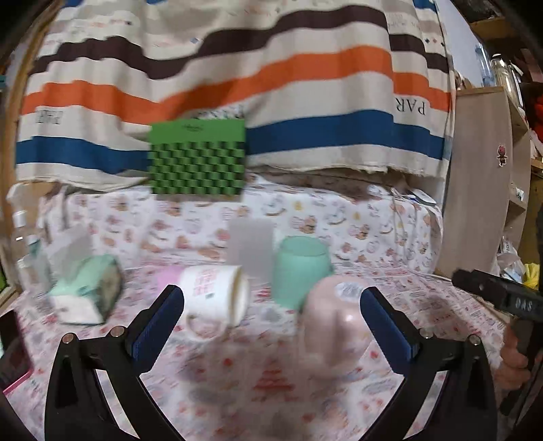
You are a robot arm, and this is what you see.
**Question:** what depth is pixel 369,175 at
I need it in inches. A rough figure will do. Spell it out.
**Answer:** twenty-one inches

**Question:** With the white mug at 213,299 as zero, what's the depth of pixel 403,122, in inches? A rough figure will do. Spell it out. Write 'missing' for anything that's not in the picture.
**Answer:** six inches

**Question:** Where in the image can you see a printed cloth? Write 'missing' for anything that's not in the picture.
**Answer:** 271,389

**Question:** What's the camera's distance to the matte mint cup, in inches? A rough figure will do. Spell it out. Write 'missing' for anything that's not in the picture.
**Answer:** eleven inches

